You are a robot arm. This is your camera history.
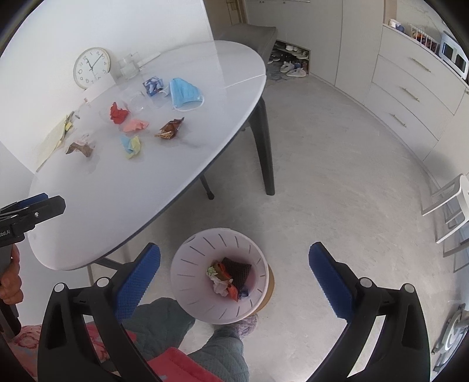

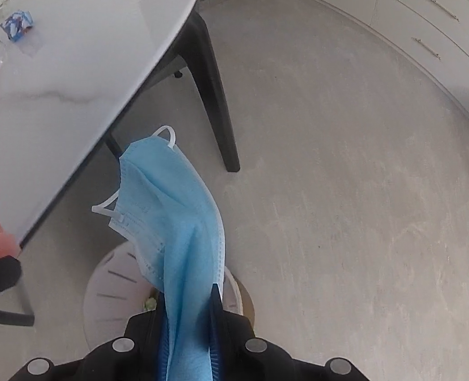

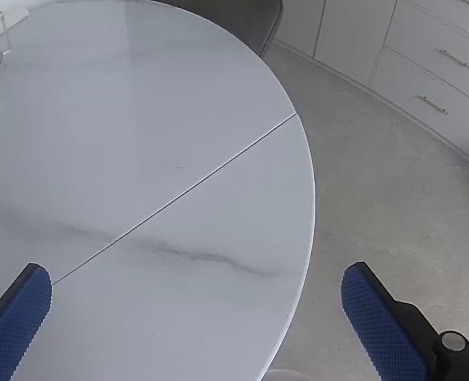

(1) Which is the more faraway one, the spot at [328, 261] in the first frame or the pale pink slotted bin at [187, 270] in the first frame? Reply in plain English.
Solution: Probably the pale pink slotted bin at [187, 270] in the first frame.
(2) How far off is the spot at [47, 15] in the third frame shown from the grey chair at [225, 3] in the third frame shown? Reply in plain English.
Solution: Approximately 48.3 centimetres.
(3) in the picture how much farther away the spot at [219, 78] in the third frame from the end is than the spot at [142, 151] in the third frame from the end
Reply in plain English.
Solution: 9.1 centimetres, approximately.
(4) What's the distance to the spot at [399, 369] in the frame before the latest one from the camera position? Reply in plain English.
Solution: Roughly 72.1 centimetres from the viewpoint.
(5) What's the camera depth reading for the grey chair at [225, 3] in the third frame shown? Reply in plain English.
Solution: Approximately 75.5 centimetres.
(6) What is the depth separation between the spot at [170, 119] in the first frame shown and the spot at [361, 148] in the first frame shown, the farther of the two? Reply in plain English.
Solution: Around 73.8 centimetres deeper.
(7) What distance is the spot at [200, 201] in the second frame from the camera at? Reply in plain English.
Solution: 13.2 centimetres or so.
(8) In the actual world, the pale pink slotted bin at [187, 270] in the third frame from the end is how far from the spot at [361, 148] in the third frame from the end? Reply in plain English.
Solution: Around 139.9 centimetres.
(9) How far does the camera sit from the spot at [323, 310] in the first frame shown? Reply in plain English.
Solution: About 70.7 centimetres.
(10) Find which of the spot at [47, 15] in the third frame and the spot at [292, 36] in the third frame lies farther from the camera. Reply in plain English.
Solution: The more distant is the spot at [292, 36] in the third frame.
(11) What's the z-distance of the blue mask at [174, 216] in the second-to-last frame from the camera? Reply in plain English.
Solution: 12.1 centimetres from the camera.
